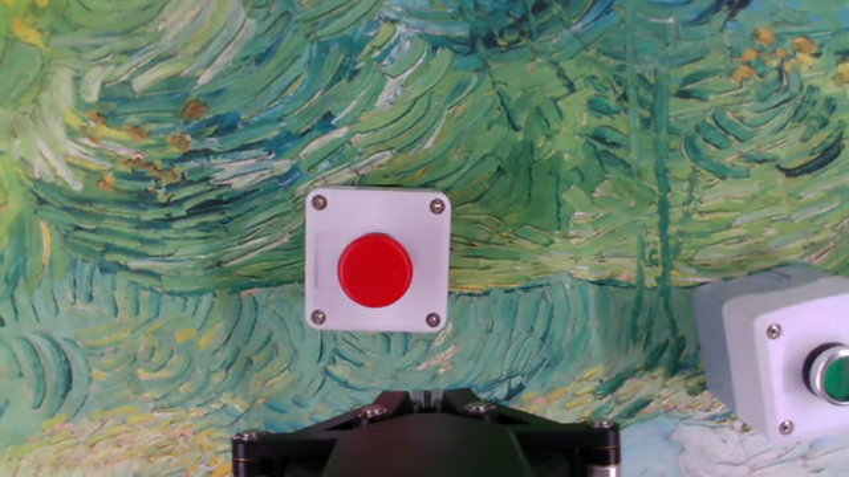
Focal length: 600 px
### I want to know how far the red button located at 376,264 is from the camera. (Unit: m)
around 0.277 m

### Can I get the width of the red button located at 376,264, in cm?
around 3.4 cm

